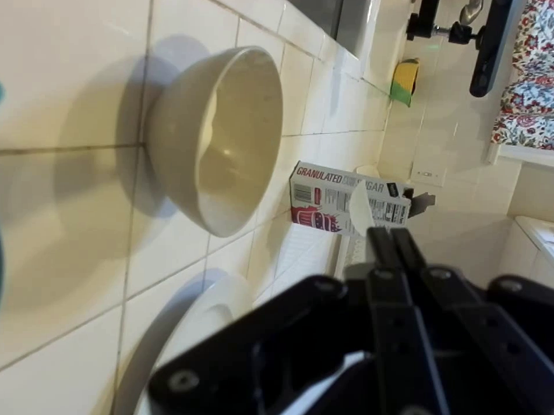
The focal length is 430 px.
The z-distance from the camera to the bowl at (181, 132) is 9.3 in.
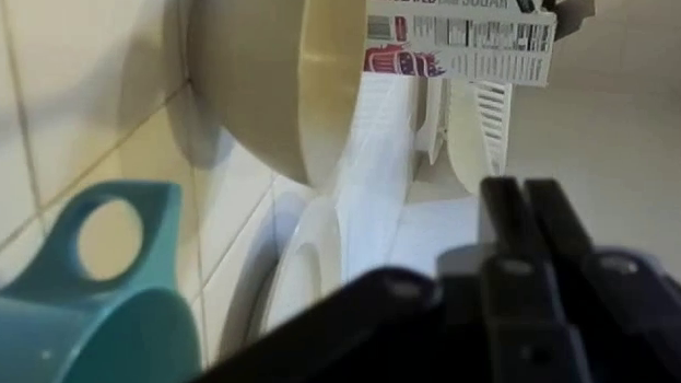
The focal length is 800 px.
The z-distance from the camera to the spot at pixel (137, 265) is 7.5 in.
